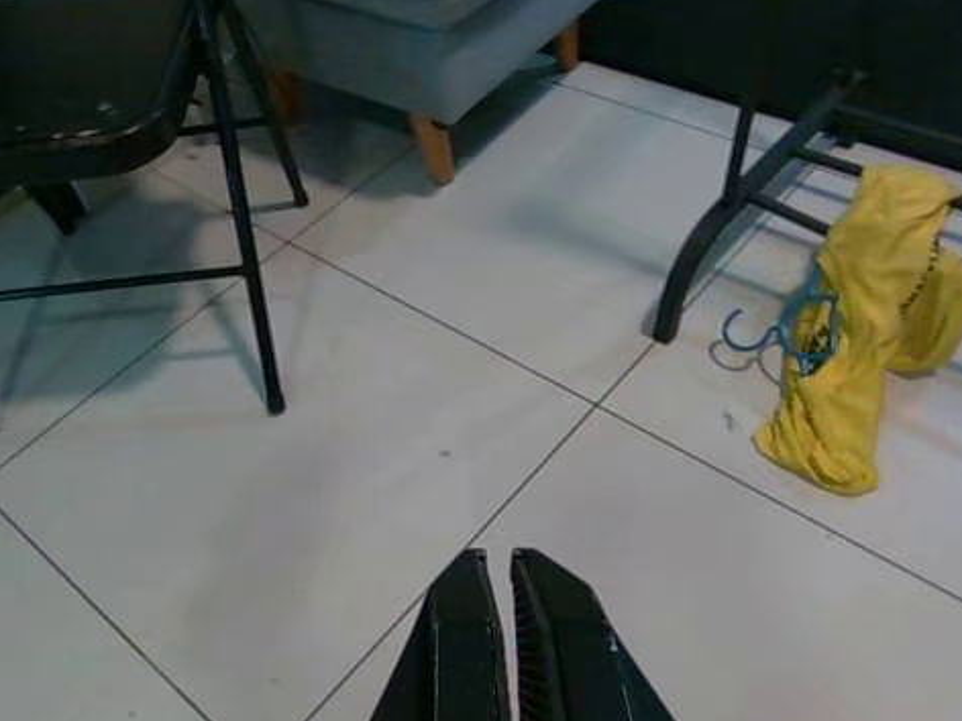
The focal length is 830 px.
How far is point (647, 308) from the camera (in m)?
1.060
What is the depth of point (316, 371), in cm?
106.4
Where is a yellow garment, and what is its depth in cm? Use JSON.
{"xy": [877, 257], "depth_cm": 89.4}
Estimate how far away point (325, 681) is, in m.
0.835
